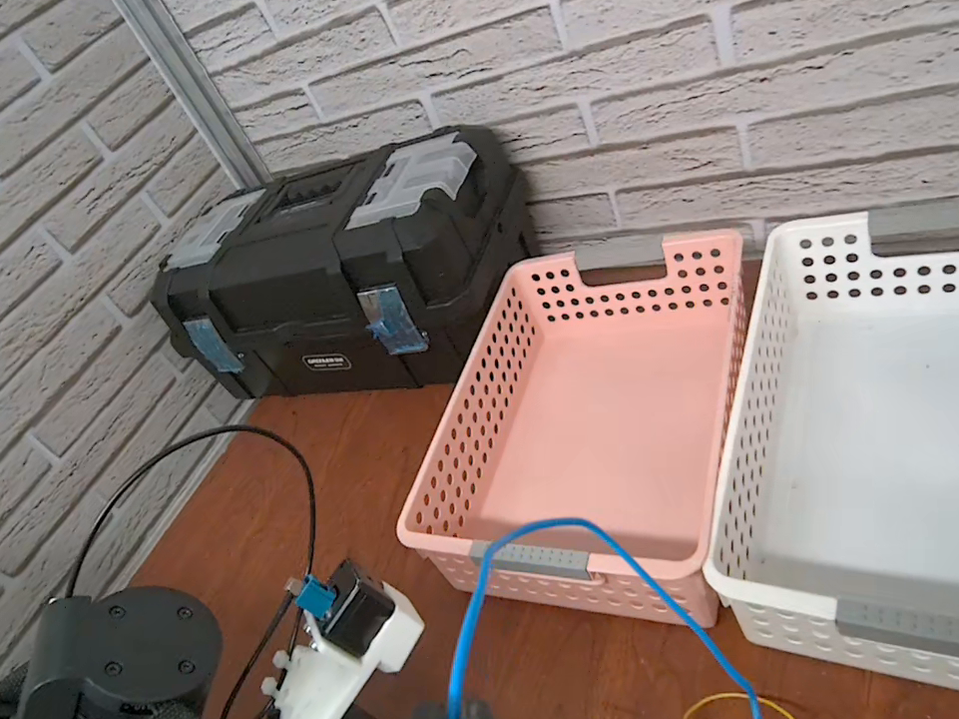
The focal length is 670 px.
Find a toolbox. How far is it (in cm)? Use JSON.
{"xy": [327, 287], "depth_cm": 62.7}
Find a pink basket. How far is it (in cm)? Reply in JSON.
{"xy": [587, 411], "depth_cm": 57.4}
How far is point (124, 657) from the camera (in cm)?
26.3
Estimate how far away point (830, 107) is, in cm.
54.3
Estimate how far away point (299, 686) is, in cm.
32.7
